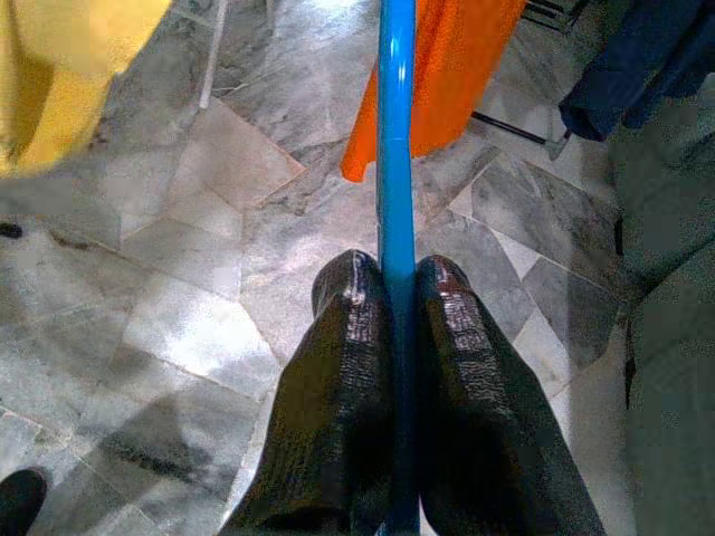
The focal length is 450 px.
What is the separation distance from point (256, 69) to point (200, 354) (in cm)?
74.7

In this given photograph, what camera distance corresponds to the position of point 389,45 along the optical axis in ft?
0.308

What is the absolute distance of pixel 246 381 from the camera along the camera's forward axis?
781 mm

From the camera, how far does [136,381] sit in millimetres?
744

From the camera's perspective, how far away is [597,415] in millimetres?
856

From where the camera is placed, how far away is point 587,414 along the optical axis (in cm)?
85.4

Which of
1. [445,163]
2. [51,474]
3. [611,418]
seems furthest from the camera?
[445,163]

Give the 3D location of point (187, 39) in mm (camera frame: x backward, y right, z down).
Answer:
(-1139, -433, -579)

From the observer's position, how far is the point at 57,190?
0.876 m

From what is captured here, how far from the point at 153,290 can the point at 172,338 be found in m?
0.102

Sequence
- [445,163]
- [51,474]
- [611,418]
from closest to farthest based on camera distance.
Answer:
[51,474], [611,418], [445,163]

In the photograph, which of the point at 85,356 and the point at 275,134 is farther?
the point at 275,134

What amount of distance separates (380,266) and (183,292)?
2.671 ft

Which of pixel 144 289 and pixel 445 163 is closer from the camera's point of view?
pixel 144 289

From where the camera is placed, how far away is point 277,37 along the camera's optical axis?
1.220 metres

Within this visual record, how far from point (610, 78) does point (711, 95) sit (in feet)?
1.377

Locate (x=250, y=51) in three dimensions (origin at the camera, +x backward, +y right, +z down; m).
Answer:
(-1.168, -0.278, -0.561)

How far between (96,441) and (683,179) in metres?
1.164

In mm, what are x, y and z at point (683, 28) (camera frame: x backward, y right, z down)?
(-566, 411, -301)

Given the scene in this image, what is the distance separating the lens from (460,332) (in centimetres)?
6.8

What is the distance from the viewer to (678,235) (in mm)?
873

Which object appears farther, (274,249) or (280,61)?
(280,61)

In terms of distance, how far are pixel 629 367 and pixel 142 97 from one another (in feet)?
3.940
